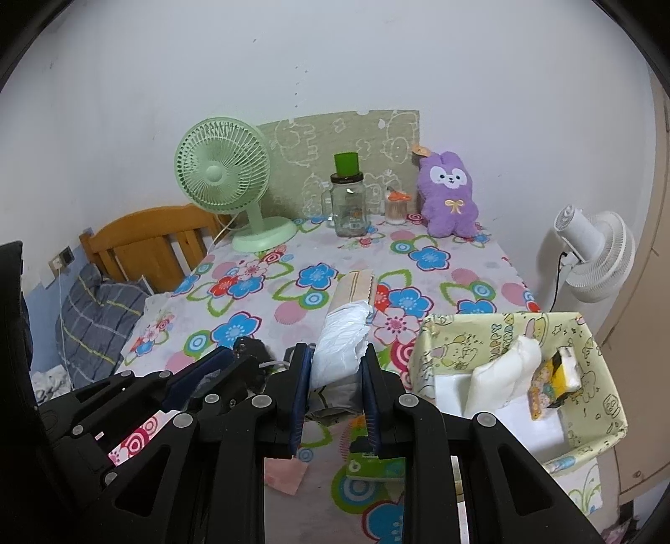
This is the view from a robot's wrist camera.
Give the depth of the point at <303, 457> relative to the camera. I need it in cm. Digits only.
21.8

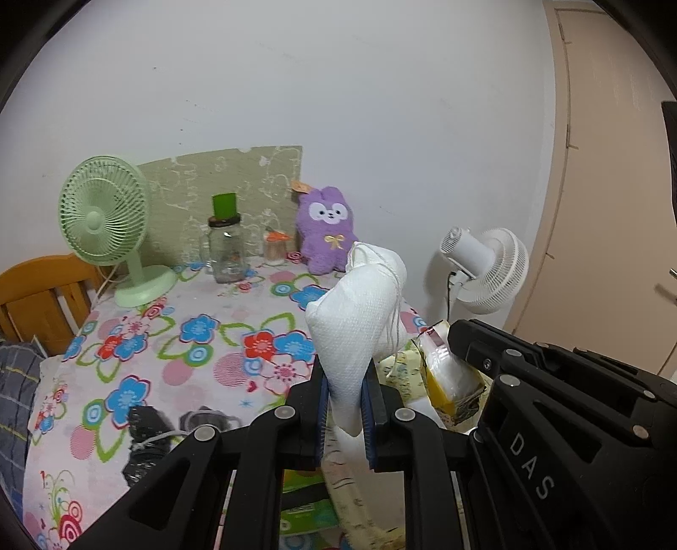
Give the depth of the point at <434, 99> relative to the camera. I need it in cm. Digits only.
56.0

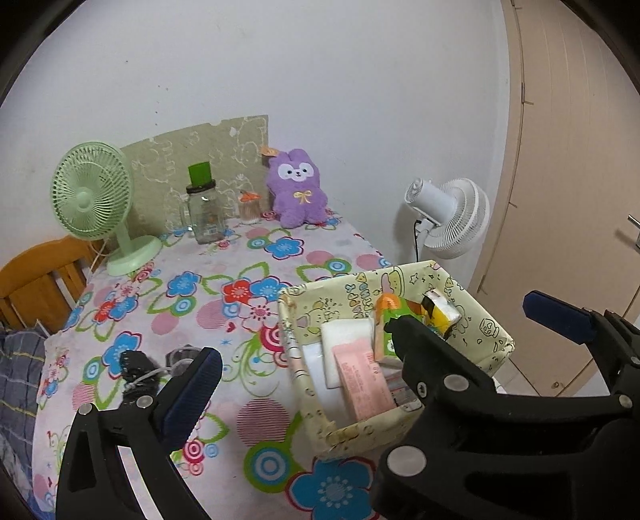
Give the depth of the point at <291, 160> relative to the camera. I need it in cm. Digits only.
58.5

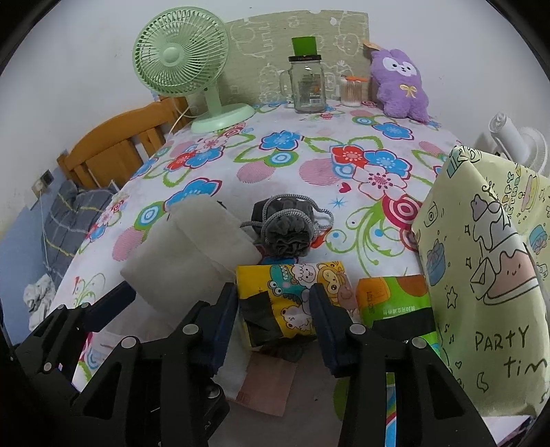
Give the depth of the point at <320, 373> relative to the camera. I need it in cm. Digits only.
11.4

